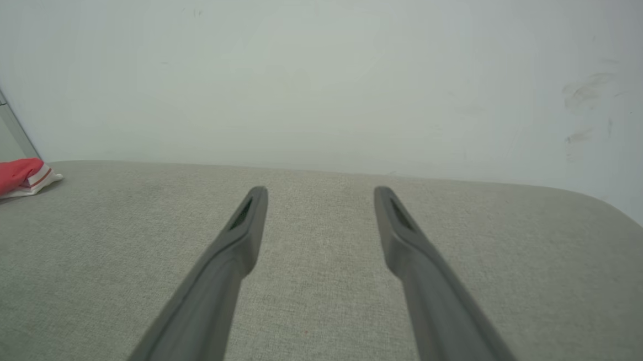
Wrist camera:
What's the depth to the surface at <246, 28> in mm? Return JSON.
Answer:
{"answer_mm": 517}
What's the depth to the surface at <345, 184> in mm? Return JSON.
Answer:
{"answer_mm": 415}
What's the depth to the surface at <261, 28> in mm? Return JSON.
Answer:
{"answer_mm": 513}
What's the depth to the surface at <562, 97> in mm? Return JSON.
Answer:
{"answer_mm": 498}
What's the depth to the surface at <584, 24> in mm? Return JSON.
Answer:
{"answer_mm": 439}
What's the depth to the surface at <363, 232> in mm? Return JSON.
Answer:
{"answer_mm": 314}
